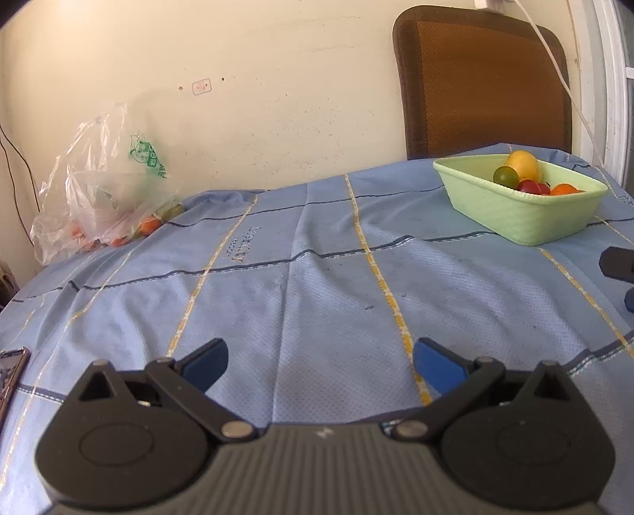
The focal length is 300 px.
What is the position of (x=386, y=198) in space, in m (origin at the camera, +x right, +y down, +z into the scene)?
(0.079, -0.094, 0.361)

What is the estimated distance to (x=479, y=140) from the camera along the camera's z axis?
16.55 inches

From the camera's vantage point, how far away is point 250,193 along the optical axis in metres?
0.480

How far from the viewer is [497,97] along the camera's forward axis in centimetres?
37.3

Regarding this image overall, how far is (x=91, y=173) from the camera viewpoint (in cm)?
30.1

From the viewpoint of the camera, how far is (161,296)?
9.52 inches

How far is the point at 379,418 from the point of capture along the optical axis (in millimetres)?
122

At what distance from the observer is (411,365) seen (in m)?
0.146

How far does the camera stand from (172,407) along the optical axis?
0.226 feet

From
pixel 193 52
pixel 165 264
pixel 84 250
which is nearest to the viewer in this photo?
pixel 165 264

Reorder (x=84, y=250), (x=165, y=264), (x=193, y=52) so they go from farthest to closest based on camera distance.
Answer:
1. (x=84, y=250)
2. (x=193, y=52)
3. (x=165, y=264)

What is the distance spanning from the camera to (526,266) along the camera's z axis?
196 mm

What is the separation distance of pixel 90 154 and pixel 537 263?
62.6cm

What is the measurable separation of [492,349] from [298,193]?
1.242ft

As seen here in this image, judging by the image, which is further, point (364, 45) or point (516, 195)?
point (364, 45)

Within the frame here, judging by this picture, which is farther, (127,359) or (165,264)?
(165,264)

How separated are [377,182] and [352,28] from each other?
0.853 ft

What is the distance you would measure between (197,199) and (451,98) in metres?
0.465

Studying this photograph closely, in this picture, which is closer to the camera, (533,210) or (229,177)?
(533,210)

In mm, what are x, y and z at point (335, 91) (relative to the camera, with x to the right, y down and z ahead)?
(18, -284, 402)

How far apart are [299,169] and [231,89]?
18.2 cm

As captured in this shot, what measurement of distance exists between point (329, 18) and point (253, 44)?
125 millimetres

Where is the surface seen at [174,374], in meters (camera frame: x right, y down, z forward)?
(-0.047, 0.032, 0.080)
